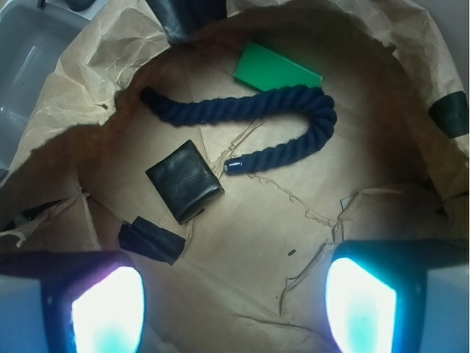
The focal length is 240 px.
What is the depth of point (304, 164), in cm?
19.6
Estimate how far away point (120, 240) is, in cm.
20.1
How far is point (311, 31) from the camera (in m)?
0.16
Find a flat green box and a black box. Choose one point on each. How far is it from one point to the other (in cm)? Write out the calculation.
Flat green box: at (276, 70), depth ≈ 17.3 cm
Black box: at (184, 182), depth ≈ 17.3 cm
Gap in the image plane ≈ 10.5 cm
Depth gap = 17.3 - 17.3 = 0.0 cm
Total distance = sqrt(gap in the image plane^2 + depth gap^2) = sqrt(10.5^2 + 0.0^2) = 10.5 cm
